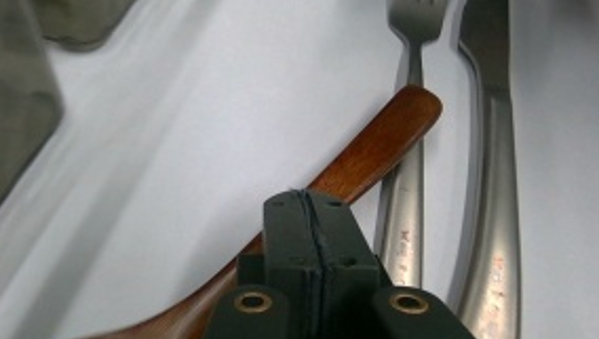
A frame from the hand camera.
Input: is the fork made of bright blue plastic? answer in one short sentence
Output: no, the fork looks like silver-colored metal.
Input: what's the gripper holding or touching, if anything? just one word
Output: utensil
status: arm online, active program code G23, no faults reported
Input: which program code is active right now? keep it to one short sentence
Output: the active program code is G23.
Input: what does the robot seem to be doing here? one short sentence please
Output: it seems to be handling a brown wooden utensil among some cutlery on a white surface.
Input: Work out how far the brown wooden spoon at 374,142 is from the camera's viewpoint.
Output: 14.3 cm
